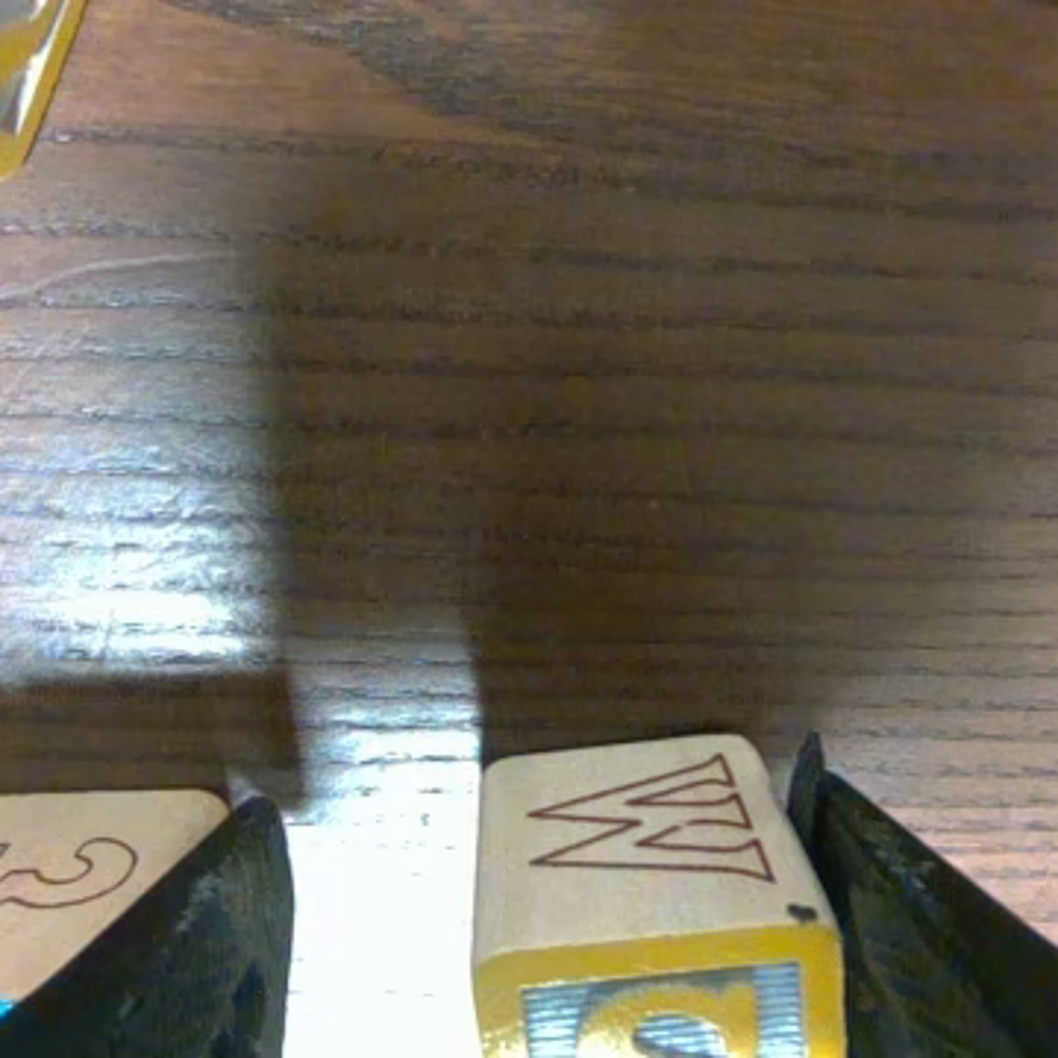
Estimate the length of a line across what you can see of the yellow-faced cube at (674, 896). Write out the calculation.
Physical size ≈ 2.9 cm
Endpoints: (477, 896), (827, 896)
Size in the image = 827 - 477 = 350 px
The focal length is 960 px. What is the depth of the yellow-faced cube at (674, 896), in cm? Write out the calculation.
Distance = focal length · physical size / size in the image = 960 · 2.9 / 350 = 8.0 cm
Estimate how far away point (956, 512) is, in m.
0.10
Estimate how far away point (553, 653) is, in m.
0.10
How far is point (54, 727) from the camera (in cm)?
10.0
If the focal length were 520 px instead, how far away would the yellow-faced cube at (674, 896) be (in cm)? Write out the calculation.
Distance = focal length · physical size / size in the image = 520 · 2.9 / 350 = 4.3 cm
